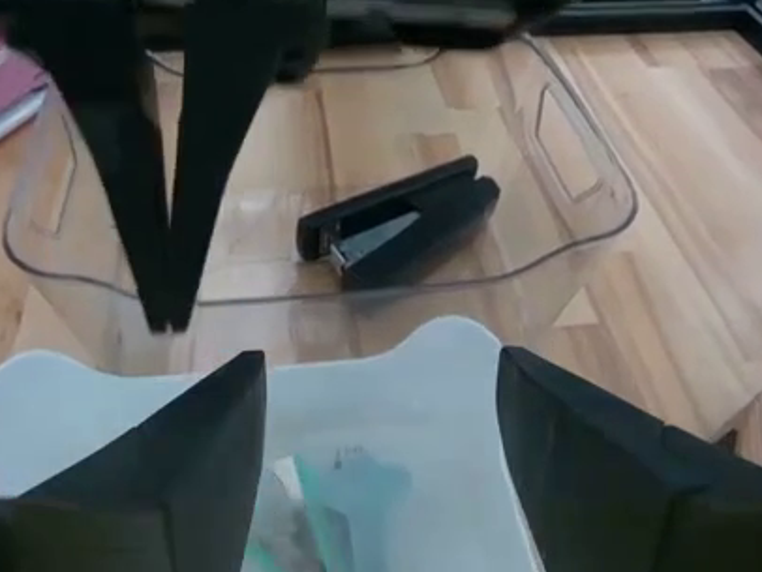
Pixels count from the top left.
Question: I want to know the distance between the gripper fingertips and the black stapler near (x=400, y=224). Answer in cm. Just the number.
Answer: 23.9

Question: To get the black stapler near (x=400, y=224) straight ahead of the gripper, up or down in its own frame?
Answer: down

